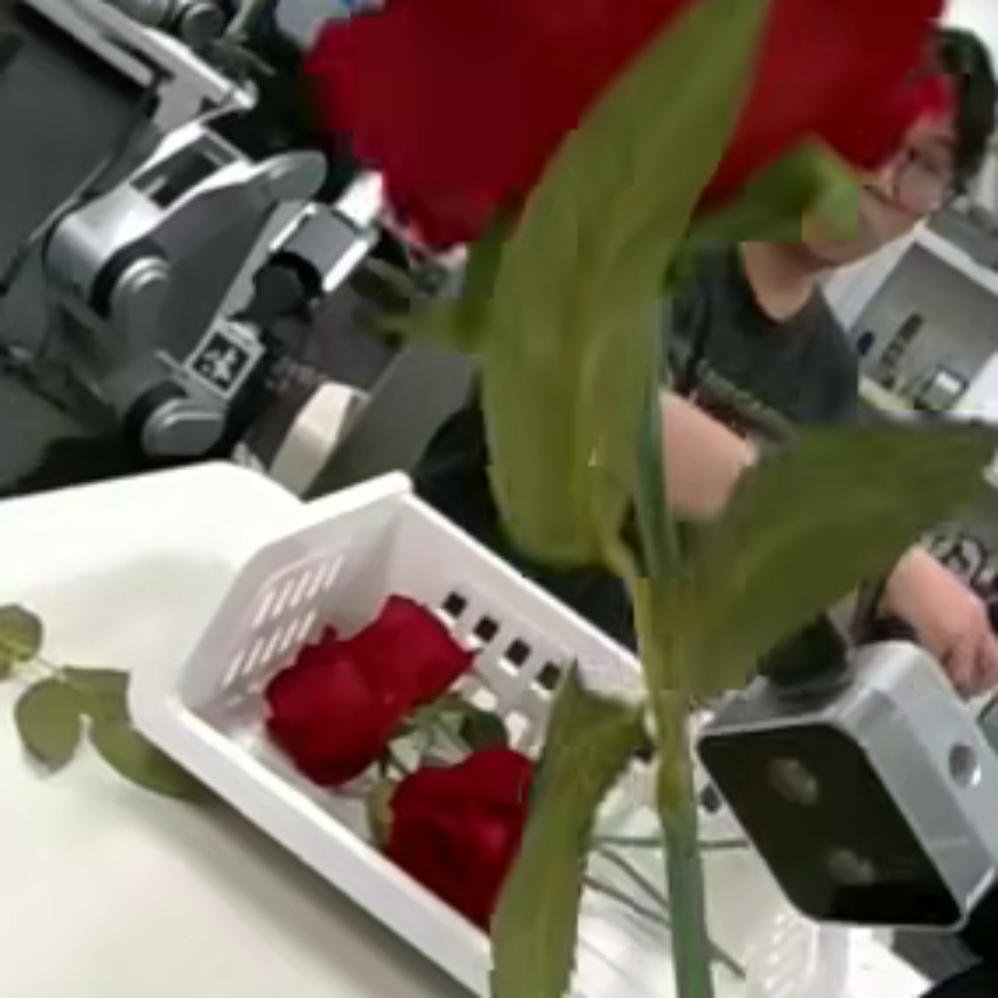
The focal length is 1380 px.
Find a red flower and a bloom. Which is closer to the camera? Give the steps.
Red flower: pixel (463, 838), depth ≈ 64.4 cm
Bloom: pixel (334, 712), depth ≈ 70.9 cm
Depths: 64.4 < 70.9
Closer: red flower
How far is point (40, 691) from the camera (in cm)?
66.4
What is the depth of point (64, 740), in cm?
64.4
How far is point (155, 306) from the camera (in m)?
2.14
